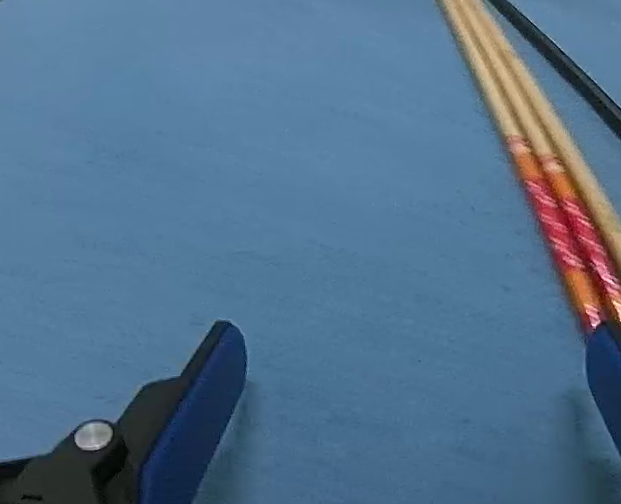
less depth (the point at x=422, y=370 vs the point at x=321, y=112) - The point at x=422, y=370
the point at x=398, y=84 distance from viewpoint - 192 millimeters
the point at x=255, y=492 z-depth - 118 millimeters
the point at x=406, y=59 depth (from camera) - 200 millimeters
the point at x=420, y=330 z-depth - 137 millimeters
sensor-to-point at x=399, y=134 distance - 177 millimeters
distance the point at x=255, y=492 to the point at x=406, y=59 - 164 millimeters
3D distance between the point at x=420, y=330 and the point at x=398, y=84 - 100 millimeters
